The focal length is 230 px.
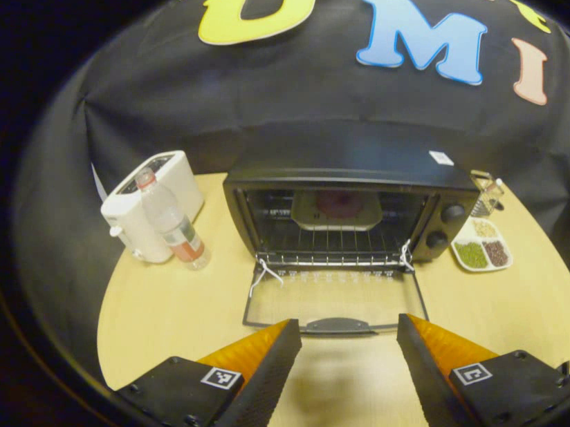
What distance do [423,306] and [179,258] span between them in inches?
16.92

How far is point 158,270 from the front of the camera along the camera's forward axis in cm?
42.5

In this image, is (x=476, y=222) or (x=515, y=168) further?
(x=515, y=168)

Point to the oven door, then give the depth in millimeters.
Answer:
(332,301), 319 millimeters

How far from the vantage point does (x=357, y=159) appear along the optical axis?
0.902 feet

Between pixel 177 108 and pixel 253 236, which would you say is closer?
pixel 253 236

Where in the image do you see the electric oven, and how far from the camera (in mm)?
(333, 159), 280 mm

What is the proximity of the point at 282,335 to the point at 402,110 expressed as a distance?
0.569 metres

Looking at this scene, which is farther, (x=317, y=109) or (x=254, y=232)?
(x=317, y=109)

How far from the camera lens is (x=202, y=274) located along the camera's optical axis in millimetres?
405

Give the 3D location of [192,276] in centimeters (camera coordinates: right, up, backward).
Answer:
(-19.3, -13.7, -40.3)

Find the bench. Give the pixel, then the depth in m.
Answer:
(176, 316), 0.338 m

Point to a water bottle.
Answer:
[170,220]

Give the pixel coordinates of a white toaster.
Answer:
(129, 215)

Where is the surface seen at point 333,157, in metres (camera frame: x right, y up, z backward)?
(0.063, 0.086, -0.285)

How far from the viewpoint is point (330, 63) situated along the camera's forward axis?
0.391 meters

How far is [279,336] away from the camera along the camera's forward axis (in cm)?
12.1

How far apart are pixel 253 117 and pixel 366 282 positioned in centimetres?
49.9

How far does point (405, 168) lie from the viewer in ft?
0.807

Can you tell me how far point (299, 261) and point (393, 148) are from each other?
9.81 inches

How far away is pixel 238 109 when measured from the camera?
50.1 cm

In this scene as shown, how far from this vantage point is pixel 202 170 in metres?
0.661
